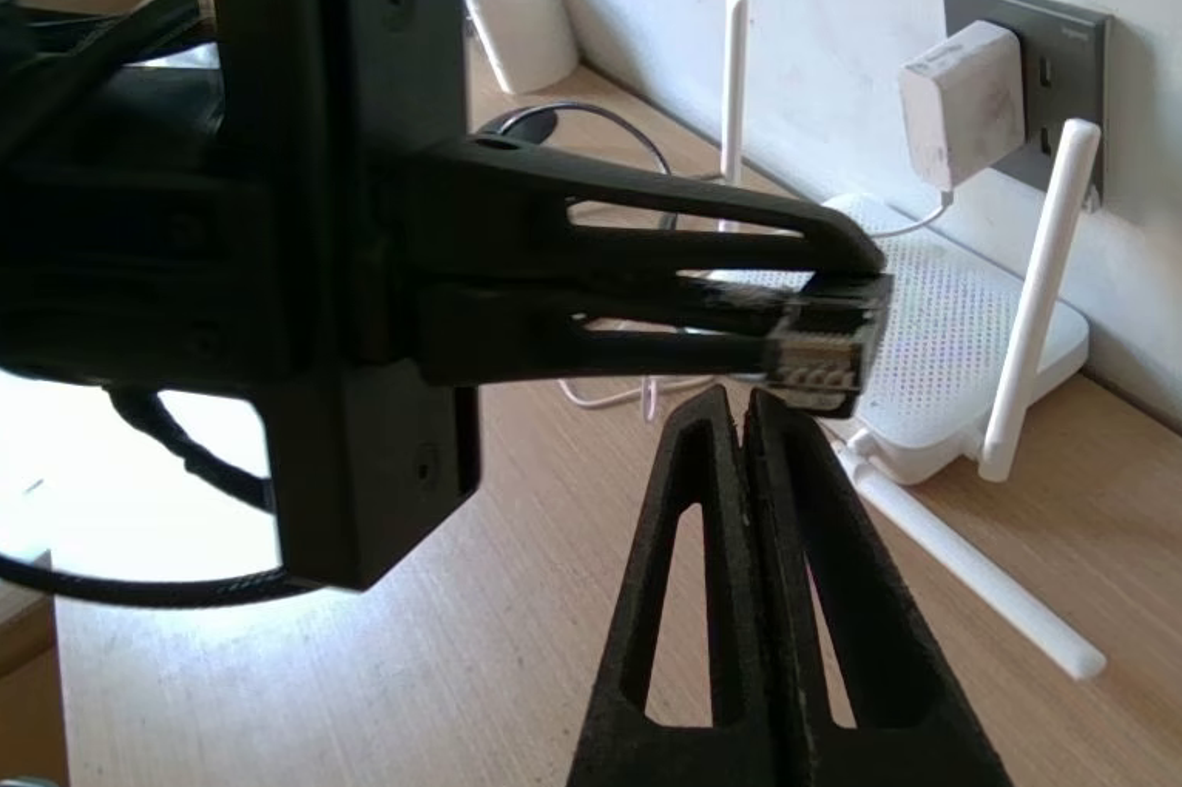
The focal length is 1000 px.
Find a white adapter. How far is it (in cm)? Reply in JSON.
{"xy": [960, 82], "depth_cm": 41.9}
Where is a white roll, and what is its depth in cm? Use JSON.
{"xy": [520, 11], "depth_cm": 86.9}
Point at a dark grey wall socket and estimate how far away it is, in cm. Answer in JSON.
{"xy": [1060, 43], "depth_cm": 39.5}
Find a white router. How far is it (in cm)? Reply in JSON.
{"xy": [975, 337], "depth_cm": 49.1}
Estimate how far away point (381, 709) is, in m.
0.492
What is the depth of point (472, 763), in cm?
45.5
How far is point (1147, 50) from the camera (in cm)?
36.5
